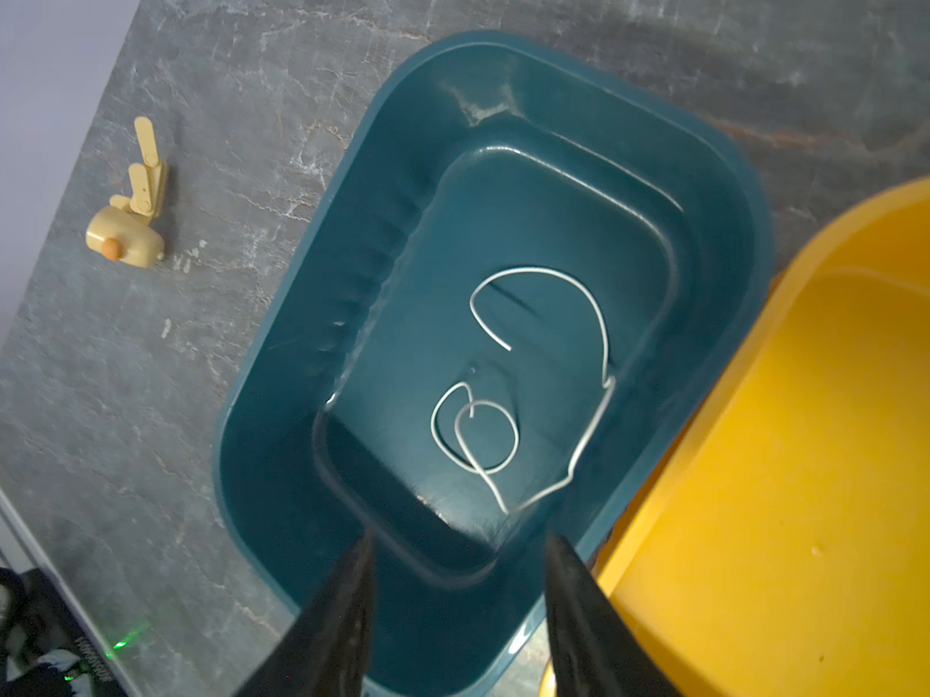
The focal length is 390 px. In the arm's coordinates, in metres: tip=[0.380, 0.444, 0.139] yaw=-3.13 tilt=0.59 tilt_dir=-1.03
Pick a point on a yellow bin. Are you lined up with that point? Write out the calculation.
Yellow bin: pixel (806, 567)
Where the gripper would land: (524, 444)
Offset right in the image ≈ 0.122 m
Offset up in the image ≈ -0.042 m
Image right, in the arm's axes = (cos(yaw), sin(yaw)) = (cos(-3.13), sin(-3.13)) = (-1.000, -0.012)
Image up, in the arm's axes = (-sin(yaw), cos(yaw)) = (0.012, -1.000)
Move = offset right × image right + offset up × image up = 0.122 × (-1.000, -0.012) + (-0.042) × (0.012, -1.000) = (-0.123, 0.041) m
New position = tip + move = (0.380, 0.444) + (-0.123, 0.041) = (0.257, 0.485) m
Distance to move = √((-0.123)² + 0.041²) = 0.130 m
Lined up (within 0.02 m)? 0.130 ≥ 0.02, so no
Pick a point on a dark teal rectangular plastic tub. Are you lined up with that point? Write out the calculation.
Dark teal rectangular plastic tub: pixel (515, 161)
Where the gripper would land: (524, 444)
Offset right in the image ≈ -0.003 m
Offset up in the image ≈ 0.139 m
Image right, in the arm's axes = (cos(yaw), sin(yaw)) = (cos(-3.13), sin(-3.13)) = (-1.000, -0.012)
Image up, in the arm's axes = (-sin(yaw), cos(yaw)) = (0.012, -1.000)
Move = offset right × image right + offset up × image up = -0.003 × (-1.000, -0.012) + 0.139 × (0.012, -1.000) = (0.005, -0.139) m
New position = tip + move = (0.380, 0.444) + (0.005, -0.139) = (0.385, 0.305) m
Distance to move = √(0.005² + (-0.139)²) = 0.139 m
Lined up (within 0.02 m)? 0.139 ≥ 0.02, so no
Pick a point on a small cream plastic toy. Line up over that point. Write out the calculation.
Small cream plastic toy: pixel (124, 238)
Where the gripper would land: (524, 444)
Offset right in the image ≈ -0.273 m
Offset up in the image ≈ 0.118 m
Image right, in the arm's axes = (cos(yaw), sin(yaw)) = (cos(-3.13), sin(-3.13)) = (-1.000, -0.012)
Image up, in the arm's axes = (-sin(yaw), cos(yaw)) = (0.012, -1.000)
Move = offset right × image right + offset up × image up = -0.273 × (-1.000, -0.012) + 0.118 × (0.012, -1.000) = (0.274, -0.115) m
New position = tip + move = (0.380, 0.444) + (0.274, -0.115) = (0.654, 0.329) m
Distance to move = √(0.274² + (-0.115)²) = 0.297 m
Lined up before the move (within 0.02 m)? 0.297 ≥ 0.02, so no
